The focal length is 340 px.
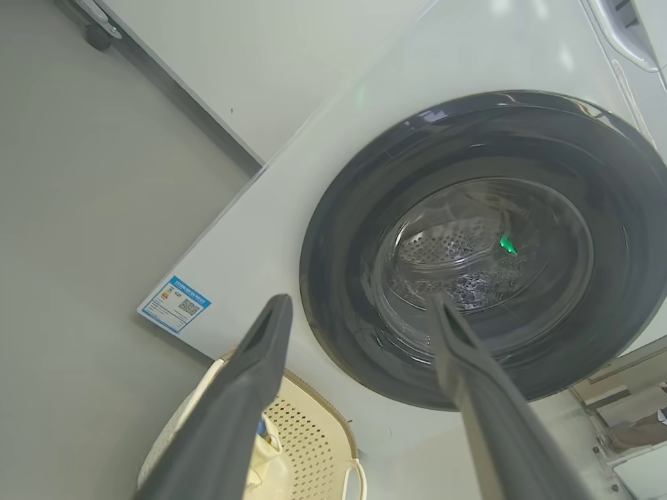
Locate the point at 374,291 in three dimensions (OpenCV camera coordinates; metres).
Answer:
(0.058, 0.060, 0.468)

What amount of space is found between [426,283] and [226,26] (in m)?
0.89

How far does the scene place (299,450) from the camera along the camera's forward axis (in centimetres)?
56.0

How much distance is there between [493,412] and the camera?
6.6 cm

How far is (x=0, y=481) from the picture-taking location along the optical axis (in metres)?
0.34

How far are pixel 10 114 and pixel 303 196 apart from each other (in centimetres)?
63.9

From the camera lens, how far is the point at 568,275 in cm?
45.1

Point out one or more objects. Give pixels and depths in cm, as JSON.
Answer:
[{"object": "door", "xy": [337, 277], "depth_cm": 43.9}]

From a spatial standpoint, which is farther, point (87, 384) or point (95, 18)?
point (95, 18)

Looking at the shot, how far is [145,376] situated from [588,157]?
26.12 inches

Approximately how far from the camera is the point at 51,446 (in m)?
0.40

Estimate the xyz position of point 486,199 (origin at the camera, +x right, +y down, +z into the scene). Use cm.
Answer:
(19.8, -6.4, 43.1)

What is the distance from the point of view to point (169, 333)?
0.60 meters

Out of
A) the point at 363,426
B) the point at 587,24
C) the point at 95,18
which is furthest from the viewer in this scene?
the point at 95,18

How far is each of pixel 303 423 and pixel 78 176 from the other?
0.63 meters

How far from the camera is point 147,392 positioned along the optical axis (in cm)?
51.7

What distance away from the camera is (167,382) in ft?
1.79

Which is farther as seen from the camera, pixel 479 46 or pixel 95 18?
pixel 95 18
